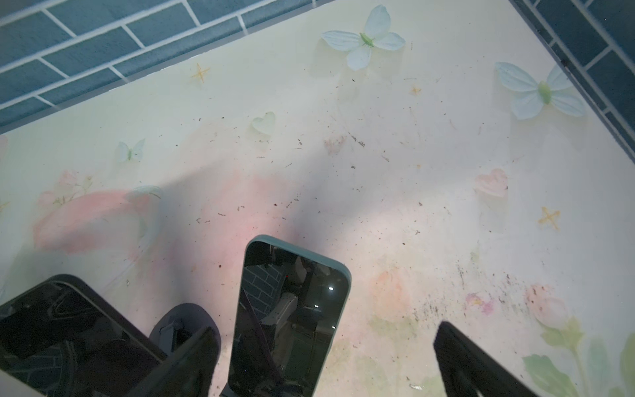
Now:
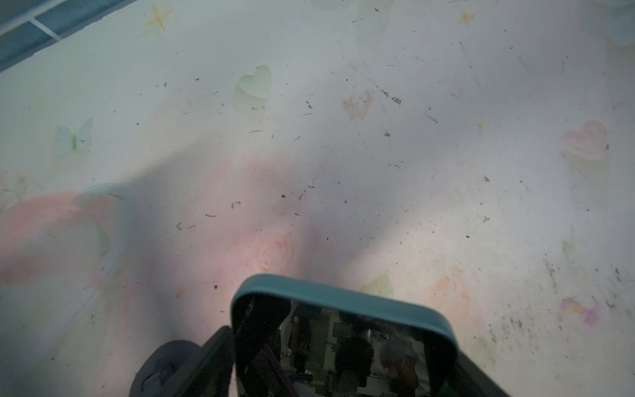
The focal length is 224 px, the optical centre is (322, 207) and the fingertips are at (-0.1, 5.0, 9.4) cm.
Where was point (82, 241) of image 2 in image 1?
[127, 225]
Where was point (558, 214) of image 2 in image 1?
[469, 233]
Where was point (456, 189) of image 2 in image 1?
[398, 209]
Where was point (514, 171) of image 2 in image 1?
[440, 200]
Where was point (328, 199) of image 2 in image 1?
[307, 209]
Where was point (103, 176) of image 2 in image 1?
[147, 180]
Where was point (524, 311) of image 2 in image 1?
[440, 300]
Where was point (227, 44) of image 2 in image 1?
[246, 95]
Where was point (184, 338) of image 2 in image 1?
[192, 302]
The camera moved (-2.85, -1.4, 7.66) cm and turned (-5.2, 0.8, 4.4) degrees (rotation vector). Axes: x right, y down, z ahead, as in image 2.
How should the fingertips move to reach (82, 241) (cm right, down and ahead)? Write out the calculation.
In image 1: (127, 225)
Lens distortion: small
Corrected for the turn = (127, 225) rotated by (5.2, -0.8, -4.4) degrees = (124, 220)
Parallax in x = 124 − 82 = 42 px
Pixels from centre = 124 − 322 = -198 px
Depth = (focal length × move right − pixels from centre × move ahead) / parallax = (224 × (-2.85) − (-198) × 7.66) / 42 = (-638.4 − (-1516.68)) / 42 = 878.28 / 42 = 20.9 cm
Right of the camera ≈ -22.5 cm
Down from the camera ≈ 2.9 cm
Offset = (right, down, depth) − fingertips = (-22.5, 2.9, 20.9) − (-0.1, 5.0, 9.4) = (-22.4, -2.1, 11.5) cm
Is that point where the fingertips would close? no
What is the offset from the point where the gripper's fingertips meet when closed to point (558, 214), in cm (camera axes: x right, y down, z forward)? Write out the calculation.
In image 1: (469, 233)
Lens distortion: small
Corrected for the turn = (469, 233) rotated by (5.2, -0.8, -4.4) degrees = (465, 201)
Parallax in x = 465 − 558 = -93 px
Pixels from centre = 465 − 322 = 143 px
Depth = (focal length × move right − pixels from centre × move ahead) / parallax = (224 × (-2.85) − 143 × 7.66) / (-93) = (-638.4 − 1095.38) / (-93) = -1733.78 / (-93) = 18.6 cm
Right of the camera = (x − centre x) × depth / focal length = (558 − 322) × 18.6 / 224 = 19.6 cm
Down from the camera = (y − centre y) × depth / focal length = (214 − 207) × 18.6 / 224 = 0.6 cm
Offset = (right, down, depth) − fingertips = (19.6, 0.6, 18.6) − (-0.1, 5.0, 9.4) = (19.7, -4.4, 9.2) cm
Is that point where the fingertips would close? no
